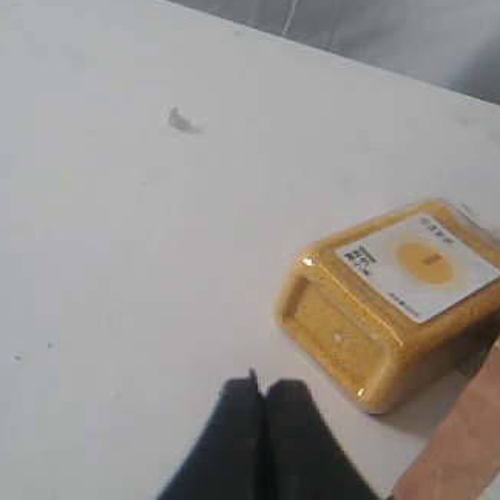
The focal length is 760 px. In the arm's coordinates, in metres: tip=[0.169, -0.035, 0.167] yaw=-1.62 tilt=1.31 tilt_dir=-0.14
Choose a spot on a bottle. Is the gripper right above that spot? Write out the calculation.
Bottle: pixel (403, 298)
Going straight down, the gripper lands: below the picture
Error right in the picture ≈ 0.118 m
Error up in the picture ≈ 0.203 m
Picture right, in the arm's axes = (cos(yaw), sin(yaw)) = (cos(-1.62), sin(-1.62)) = (-0.049, -0.999)
Picture up, in the arm's axes = (-sin(yaw), cos(yaw)) = (0.999, -0.049)
Move = error right × picture right + error up × picture up = 0.118 × (-0.049, -0.999) + 0.203 × (0.999, -0.049) = (0.197, -0.128) m
Target = tip + move = (0.169, -0.035) + (0.197, -0.128) = (0.366, -0.163) m
Length of the move = √(0.197² + (-0.128)²) = 0.235 m
Lined up (within 0.02 m)? 0.235 ≥ 0.02, so no
